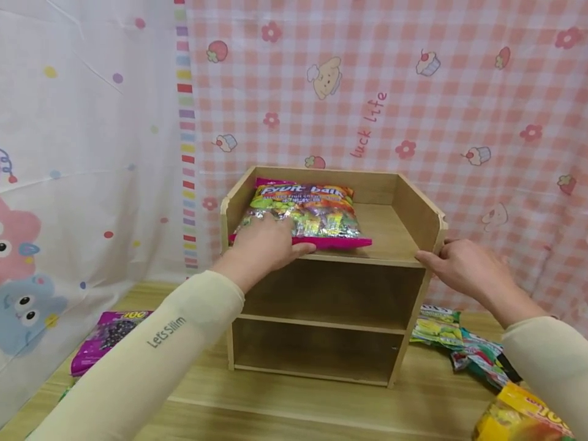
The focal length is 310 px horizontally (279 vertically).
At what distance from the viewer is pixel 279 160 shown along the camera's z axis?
67.4 centimetres

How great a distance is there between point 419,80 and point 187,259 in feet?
2.293

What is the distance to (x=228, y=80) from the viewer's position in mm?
591

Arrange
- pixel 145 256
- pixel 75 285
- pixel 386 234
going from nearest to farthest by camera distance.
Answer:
pixel 386 234
pixel 75 285
pixel 145 256

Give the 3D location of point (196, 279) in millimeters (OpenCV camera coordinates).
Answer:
(-104, 70, 320)

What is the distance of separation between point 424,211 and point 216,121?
0.444 metres

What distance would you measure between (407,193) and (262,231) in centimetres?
32.1

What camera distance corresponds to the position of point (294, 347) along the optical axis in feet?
2.154

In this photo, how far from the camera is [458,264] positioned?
392mm

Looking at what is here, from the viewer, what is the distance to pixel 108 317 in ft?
2.094

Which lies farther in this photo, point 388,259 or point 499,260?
point 388,259

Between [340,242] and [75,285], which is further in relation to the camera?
[75,285]

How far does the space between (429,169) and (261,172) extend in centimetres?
35.3

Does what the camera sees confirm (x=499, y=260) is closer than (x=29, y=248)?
Yes

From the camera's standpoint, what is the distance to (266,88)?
1.973 feet

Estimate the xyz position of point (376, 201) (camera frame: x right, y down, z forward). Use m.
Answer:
(0.177, -0.045, 0.675)

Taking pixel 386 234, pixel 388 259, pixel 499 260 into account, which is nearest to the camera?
pixel 499 260

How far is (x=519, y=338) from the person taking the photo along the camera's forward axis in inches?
12.31

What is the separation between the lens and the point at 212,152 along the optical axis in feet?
2.164

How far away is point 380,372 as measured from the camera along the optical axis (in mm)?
618

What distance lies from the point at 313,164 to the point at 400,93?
0.220 metres

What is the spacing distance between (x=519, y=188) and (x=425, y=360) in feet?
1.441

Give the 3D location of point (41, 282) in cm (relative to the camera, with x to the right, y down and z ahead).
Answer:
(-47.5, 13.0, 54.9)
